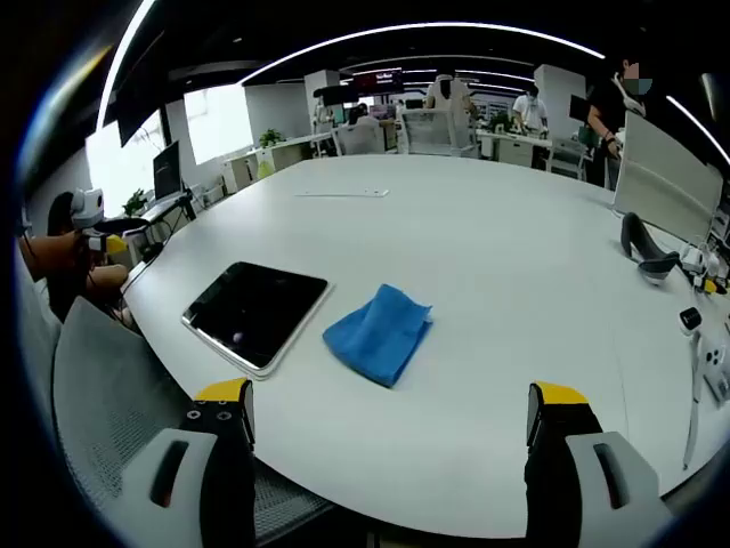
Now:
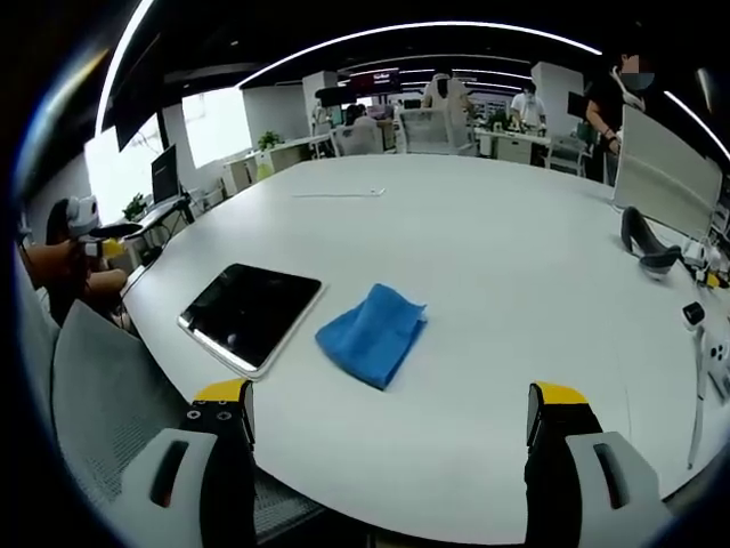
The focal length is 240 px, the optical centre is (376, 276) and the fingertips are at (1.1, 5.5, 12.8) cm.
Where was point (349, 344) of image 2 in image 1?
[358, 343]
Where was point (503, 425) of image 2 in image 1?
[504, 426]
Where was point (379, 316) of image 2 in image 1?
[387, 316]
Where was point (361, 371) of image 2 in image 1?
[369, 370]
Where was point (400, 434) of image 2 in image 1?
[407, 432]
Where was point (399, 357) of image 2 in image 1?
[406, 357]
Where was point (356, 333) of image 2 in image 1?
[365, 333]
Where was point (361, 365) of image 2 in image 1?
[369, 365]
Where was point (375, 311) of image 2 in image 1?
[383, 311]
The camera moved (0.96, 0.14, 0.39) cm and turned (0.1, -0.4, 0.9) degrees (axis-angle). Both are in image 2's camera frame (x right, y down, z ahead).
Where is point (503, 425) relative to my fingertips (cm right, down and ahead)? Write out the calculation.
In image 1: (504, 426)
Lens distortion: too large to triangulate
Depth ≈ 15.1 cm
Right of the camera ≈ 10.6 cm
Down from the camera ≈ 12.4 cm
Offset = (right, down, depth) - fingertips = (10.6, 12.4, 15.1) - (1.1, 5.5, 12.8) = (9.5, 6.9, 2.3) cm
Between the fingers? no
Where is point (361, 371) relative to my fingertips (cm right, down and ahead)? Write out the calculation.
In image 1: (369, 370)
Lens distortion: too large to triangulate
Depth ≈ 20.5 cm
Right of the camera ≈ -1.4 cm
Down from the camera ≈ 8.6 cm
Offset = (right, down, depth) - fingertips = (-1.4, 8.6, 20.5) - (1.1, 5.5, 12.8) = (-2.5, 3.1, 7.7) cm
Between the fingers? no
